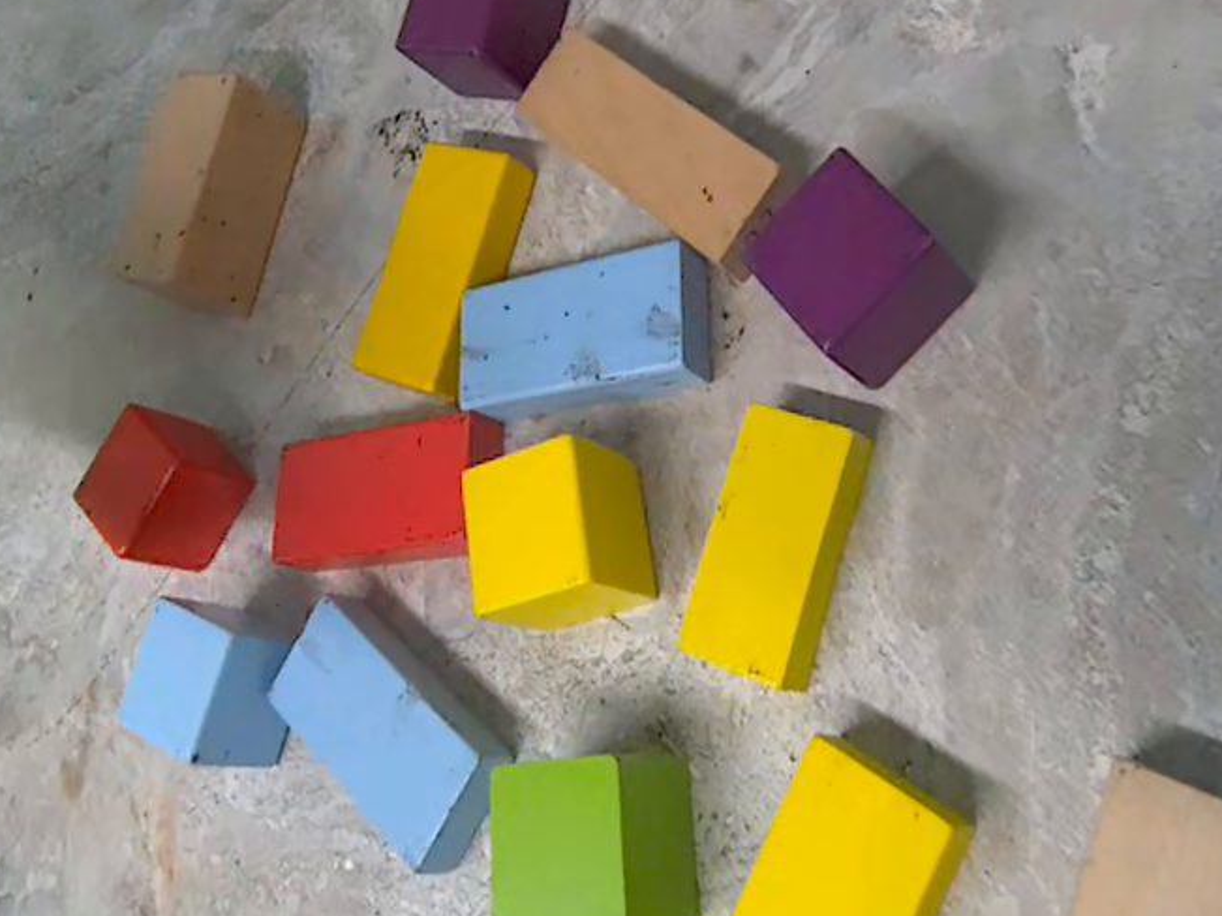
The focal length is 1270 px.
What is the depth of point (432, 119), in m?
0.353
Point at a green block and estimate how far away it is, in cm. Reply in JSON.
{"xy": [590, 817], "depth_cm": 24.2}
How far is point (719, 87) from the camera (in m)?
0.307
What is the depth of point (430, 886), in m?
0.285
